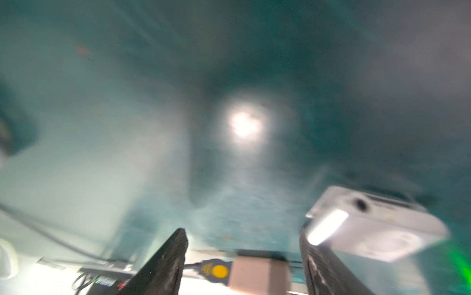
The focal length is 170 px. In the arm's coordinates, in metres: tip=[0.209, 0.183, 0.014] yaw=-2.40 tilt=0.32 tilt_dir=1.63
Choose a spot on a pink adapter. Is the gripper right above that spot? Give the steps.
Pink adapter: pixel (257, 276)
Going straight down, the gripper lands at: (245, 225)
Error right in the image ~ 0.012 m
Error up in the image ~ -0.049 m
Image right, in the arm's axes = (cos(yaw), sin(yaw)) = (cos(-2.40), sin(-2.40)) = (-0.737, -0.675)
Image up, in the arm's axes = (-sin(yaw), cos(yaw)) = (0.675, -0.737)
Move = error right * image right + error up * image up = 0.012 * (-0.737, -0.675) + (-0.049) * (0.675, -0.737) = (-0.042, 0.028) m
Target = tip + move = (0.209, 0.183) + (-0.042, 0.028) = (0.167, 0.211) m
Distance to move = sqrt((-0.042)**2 + 0.028**2) = 0.050 m
Lined up (within 0.02 m)? 0.050 >= 0.02, so no
